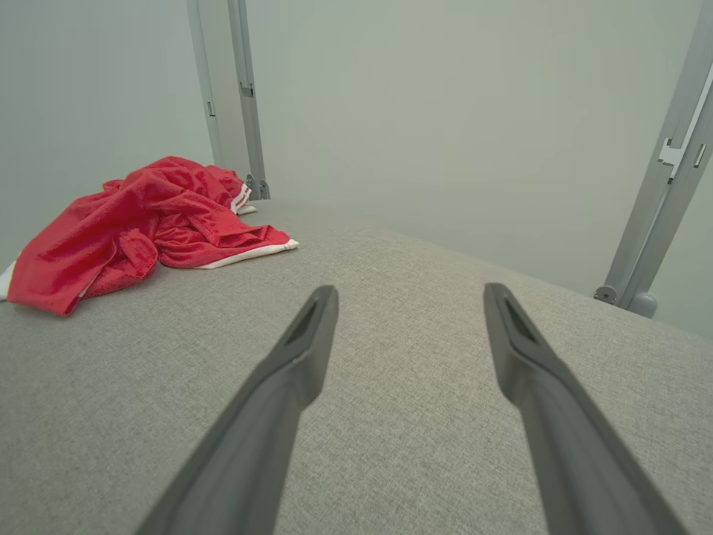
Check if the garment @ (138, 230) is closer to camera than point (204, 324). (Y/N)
N
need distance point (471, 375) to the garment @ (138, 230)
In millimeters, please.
about 362 millimeters
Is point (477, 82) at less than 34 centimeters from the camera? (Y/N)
N
